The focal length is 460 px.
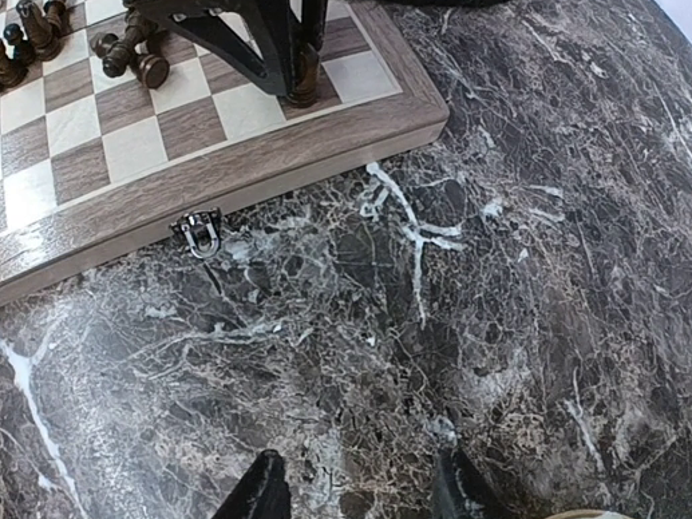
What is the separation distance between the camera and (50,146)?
201 mm

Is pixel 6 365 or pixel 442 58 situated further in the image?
pixel 442 58

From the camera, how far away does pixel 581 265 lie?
240 mm

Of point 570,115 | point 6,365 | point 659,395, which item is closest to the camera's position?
point 6,365

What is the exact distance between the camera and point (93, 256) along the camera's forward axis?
20.0cm

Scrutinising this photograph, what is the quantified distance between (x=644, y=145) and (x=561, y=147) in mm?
80

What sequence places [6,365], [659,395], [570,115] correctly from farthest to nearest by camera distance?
[570,115] → [659,395] → [6,365]

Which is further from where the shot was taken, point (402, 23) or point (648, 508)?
point (402, 23)

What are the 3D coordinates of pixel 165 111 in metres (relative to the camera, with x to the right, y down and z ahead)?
(-0.093, -0.074, 0.213)

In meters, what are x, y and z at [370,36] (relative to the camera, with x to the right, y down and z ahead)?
(0.013, -0.127, 0.241)

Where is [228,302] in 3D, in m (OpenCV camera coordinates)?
(-0.056, 0.021, 0.214)

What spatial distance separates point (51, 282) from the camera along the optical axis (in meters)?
0.203

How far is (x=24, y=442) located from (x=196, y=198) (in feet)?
0.504

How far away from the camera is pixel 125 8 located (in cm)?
23.2

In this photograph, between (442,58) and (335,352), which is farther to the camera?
(442,58)

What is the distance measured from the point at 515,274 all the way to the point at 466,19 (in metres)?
0.188

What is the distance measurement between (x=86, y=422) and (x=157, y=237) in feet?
0.322

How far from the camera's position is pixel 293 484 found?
192mm

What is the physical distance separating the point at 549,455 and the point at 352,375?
0.365 ft

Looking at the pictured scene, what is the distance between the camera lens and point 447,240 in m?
0.235

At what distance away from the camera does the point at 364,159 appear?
235 millimetres

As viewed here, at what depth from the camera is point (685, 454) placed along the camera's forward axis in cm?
21.1

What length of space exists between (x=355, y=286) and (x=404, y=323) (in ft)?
0.098
